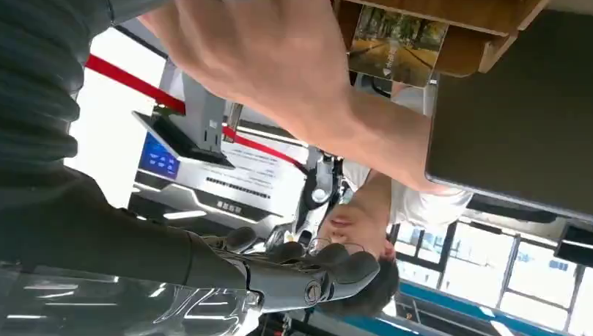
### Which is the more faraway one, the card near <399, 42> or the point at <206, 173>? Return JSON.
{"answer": "point at <206, 173>"}

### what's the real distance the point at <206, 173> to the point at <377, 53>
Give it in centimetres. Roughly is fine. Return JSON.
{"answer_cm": 833}

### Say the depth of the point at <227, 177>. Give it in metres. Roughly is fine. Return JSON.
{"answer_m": 7.99}

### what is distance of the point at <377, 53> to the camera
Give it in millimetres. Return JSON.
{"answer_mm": 205}

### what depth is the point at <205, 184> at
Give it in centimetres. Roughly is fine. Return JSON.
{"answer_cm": 817}

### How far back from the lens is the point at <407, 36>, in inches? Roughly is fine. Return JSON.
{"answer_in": 8}

